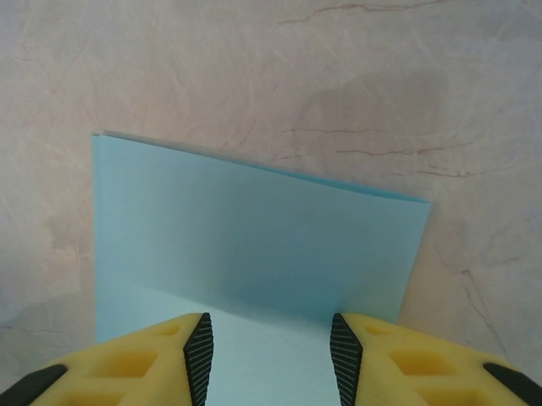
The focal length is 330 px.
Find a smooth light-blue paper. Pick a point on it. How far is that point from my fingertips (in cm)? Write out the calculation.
Where the fingertips would meet: pixel (272, 329), depth ≈ 9.3 cm
Smooth light-blue paper: pixel (275, 249), depth ≈ 9.3 cm
Forward = object depth - fingertip depth = 9.3 - 9.3 = 0.0 cm
Right of the fingertips ≈ 0.1 cm
Down from the fingertips ≈ -2.2 cm
Straight-line distance = √(forward² + right² + down²) = √(0.0² + 0.1² + (-2.2)²) = 2.2 cm
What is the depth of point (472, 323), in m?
0.082
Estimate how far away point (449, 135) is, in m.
0.074
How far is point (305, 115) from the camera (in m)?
0.082
